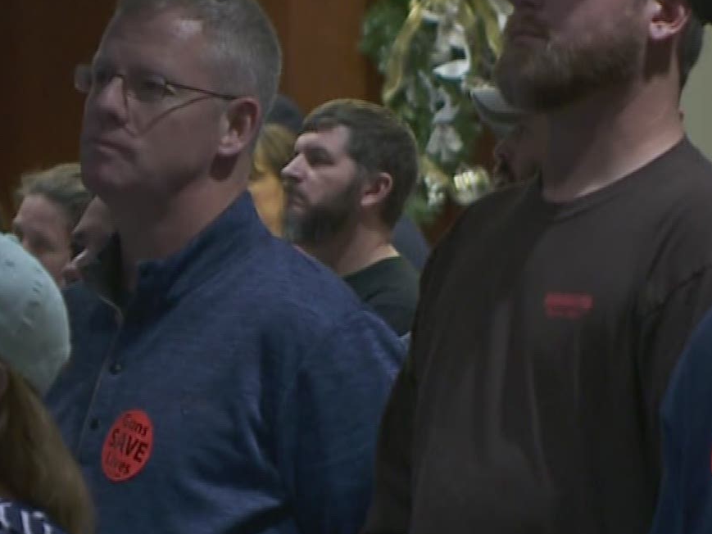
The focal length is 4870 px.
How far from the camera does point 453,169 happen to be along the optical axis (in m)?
17.6

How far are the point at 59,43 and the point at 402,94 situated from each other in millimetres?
1802

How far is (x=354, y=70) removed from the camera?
58.4 ft

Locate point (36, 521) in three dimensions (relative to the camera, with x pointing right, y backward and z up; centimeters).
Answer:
(-33, -505, -26)

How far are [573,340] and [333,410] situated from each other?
0.76 meters

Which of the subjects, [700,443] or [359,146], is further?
[359,146]

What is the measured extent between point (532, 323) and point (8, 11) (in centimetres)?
1281

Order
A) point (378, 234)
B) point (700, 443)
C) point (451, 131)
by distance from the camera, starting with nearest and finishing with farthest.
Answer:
point (700, 443) < point (378, 234) < point (451, 131)

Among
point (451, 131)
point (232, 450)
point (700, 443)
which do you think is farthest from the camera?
point (451, 131)

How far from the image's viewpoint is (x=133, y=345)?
705 cm

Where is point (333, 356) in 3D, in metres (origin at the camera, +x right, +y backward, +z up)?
(-0.03, -6.87, -0.13)

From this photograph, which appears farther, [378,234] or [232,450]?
[378,234]

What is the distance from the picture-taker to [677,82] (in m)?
6.54

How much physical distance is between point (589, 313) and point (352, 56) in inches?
461

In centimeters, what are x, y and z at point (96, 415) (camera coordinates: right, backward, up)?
(-37, -692, -21)

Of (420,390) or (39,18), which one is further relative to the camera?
(39,18)

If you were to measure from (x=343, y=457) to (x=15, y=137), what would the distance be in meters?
12.1

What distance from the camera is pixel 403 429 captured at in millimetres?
6664

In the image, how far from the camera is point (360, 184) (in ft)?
40.3

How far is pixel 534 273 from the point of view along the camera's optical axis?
6269 mm

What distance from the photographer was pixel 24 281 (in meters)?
5.52

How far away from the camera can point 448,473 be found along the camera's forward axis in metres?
6.22

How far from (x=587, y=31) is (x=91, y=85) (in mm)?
1176
